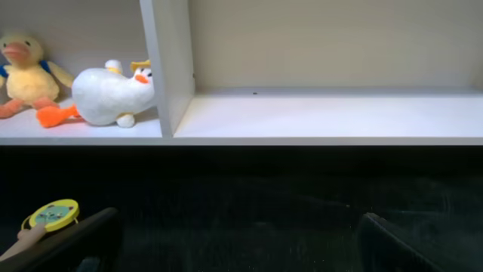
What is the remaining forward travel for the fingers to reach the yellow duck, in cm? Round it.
29 centimetres.
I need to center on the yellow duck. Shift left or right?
Left.
